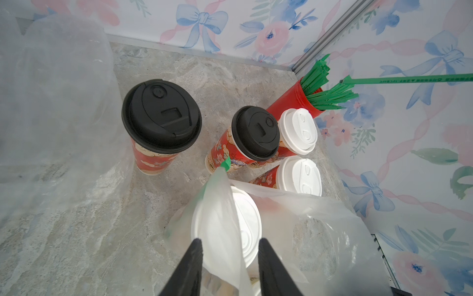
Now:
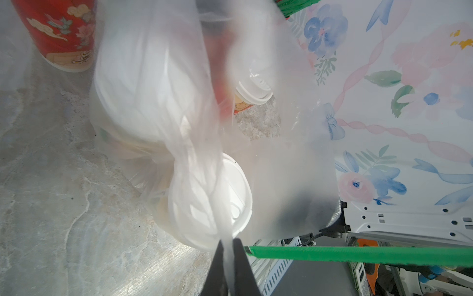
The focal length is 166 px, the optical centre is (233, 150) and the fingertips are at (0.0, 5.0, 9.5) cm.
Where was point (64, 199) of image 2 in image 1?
[137, 291]
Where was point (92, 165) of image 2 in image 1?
[160, 256]
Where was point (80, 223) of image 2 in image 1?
out of view
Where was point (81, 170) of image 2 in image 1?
[152, 261]
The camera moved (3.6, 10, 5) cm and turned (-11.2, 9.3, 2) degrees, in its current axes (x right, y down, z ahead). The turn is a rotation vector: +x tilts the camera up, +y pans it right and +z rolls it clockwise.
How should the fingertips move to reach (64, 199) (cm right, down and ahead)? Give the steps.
Same point in image 1: (137, 291)
Lens distortion: small, but non-square pixels can throw off triangulation
Depth by eye ≈ 21.9 cm
Right of the camera ≈ -22.4 cm
Down from the camera ≈ 6.1 cm
Offset = (right, down, depth) - fingertips = (-22.4, 6.1, 21.9) - (0.0, 5.0, 9.5) = (-22.4, 1.1, 12.4) cm
Is that point where the fingertips would close? no
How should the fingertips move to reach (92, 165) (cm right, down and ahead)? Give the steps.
Same point in image 1: (160, 256)
Lens distortion: small, but non-square pixels can throw off triangulation
Depth by eye ≈ 24.3 cm
Right of the camera ≈ -20.6 cm
Down from the camera ≈ 2.0 cm
Offset = (right, down, depth) - fingertips = (-20.6, 2.0, 24.3) - (0.0, 5.0, 9.5) = (-20.6, -3.0, 14.8) cm
Is that point where the fingertips would close? no
